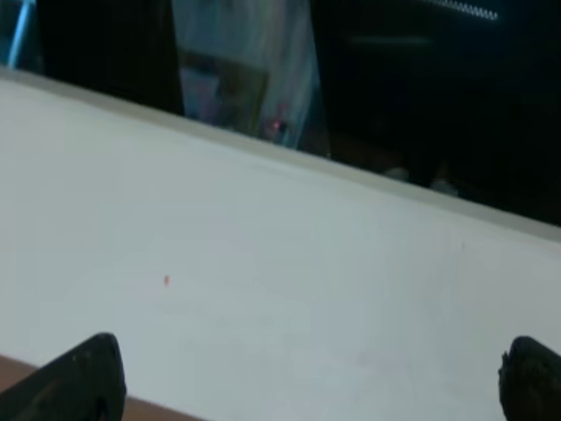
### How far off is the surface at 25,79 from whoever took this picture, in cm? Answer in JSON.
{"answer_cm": 66.7}

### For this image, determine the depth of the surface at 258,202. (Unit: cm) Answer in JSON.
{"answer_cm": 64.4}

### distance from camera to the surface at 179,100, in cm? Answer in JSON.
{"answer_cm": 65.6}

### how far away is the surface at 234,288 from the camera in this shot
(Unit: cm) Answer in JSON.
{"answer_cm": 65.8}

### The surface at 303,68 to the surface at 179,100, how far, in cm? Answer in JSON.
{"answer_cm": 16.8}

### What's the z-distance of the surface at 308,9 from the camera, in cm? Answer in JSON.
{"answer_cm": 62.2}

